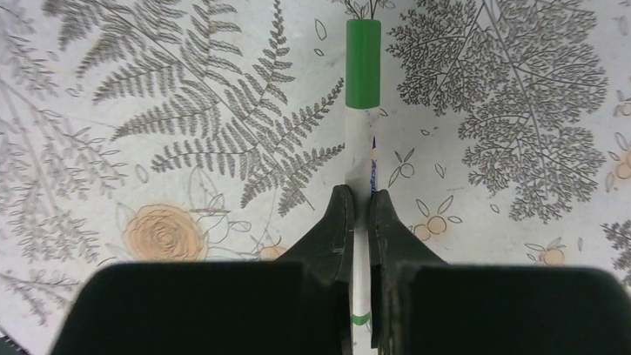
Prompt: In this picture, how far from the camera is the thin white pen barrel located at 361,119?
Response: The distance between the lens and the thin white pen barrel located at 361,119 is 133 mm.

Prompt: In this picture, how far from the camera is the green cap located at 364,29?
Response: The distance between the lens and the green cap located at 364,29 is 126 mm.

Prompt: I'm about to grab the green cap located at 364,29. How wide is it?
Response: The true width of the green cap located at 364,29 is 11 mm.

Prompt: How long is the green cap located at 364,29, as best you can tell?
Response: Physically, the green cap located at 364,29 is about 29 mm in length.

